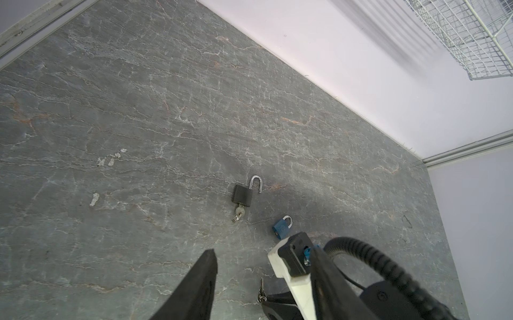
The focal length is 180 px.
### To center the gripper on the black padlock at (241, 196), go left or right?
left

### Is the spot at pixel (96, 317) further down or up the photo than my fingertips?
down

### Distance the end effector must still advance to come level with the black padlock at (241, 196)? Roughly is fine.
around 19 cm

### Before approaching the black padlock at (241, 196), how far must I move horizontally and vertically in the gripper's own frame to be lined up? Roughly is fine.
left by 3 cm, then down by 11 cm

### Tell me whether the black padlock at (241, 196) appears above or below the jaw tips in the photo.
above

